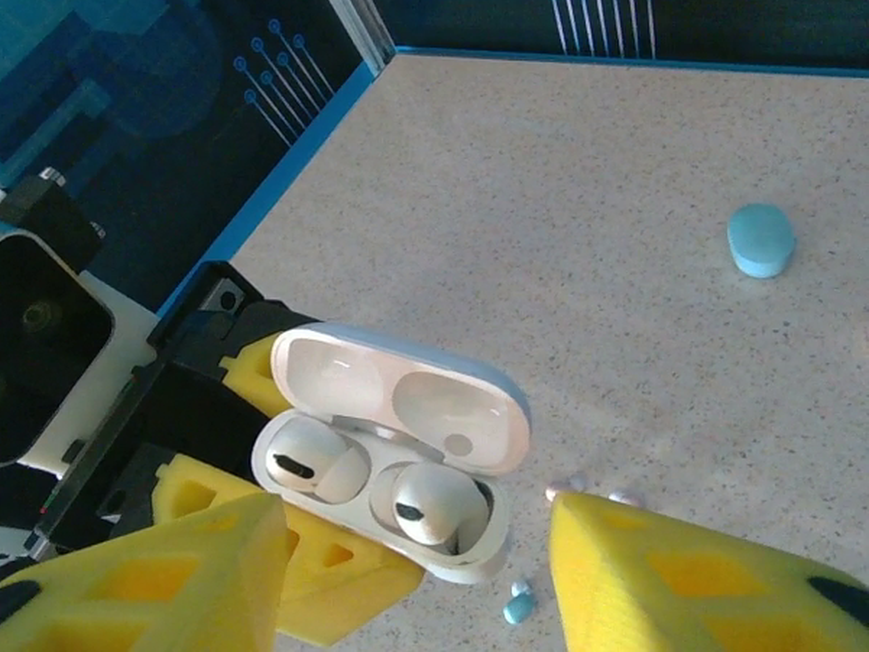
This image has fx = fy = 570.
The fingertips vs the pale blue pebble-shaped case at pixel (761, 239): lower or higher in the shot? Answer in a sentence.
The fingertips are lower in the shot.

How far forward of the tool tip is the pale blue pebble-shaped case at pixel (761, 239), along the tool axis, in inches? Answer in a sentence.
The forward distance from the fingertips along the gripper's pointing direction to the pale blue pebble-shaped case at pixel (761, 239) is 13.3 in.

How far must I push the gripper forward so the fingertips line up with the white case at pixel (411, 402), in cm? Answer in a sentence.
Moving straight along its axis, the tool tip reaches the level of the white case at pixel (411, 402) after 2.8 cm.

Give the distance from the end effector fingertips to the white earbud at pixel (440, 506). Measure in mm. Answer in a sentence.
The separation between the fingertips and the white earbud at pixel (440, 506) measures 14 mm.

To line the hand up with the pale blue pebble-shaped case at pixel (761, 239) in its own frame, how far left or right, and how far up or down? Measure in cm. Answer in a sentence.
The sideways and vertical offset from the gripper's axis to the pale blue pebble-shaped case at pixel (761, 239) is 26.5 cm right and 6.7 cm down.

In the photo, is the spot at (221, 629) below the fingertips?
Yes.

